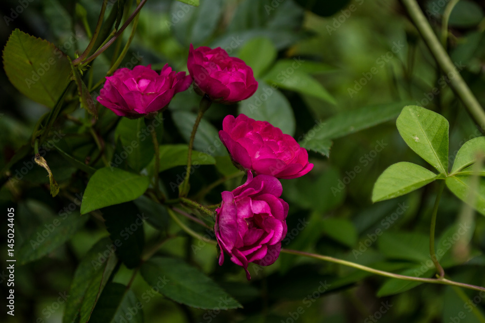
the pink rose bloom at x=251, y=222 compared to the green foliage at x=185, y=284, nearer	the pink rose bloom
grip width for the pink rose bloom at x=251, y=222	3.2 cm
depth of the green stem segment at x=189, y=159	27.1 cm
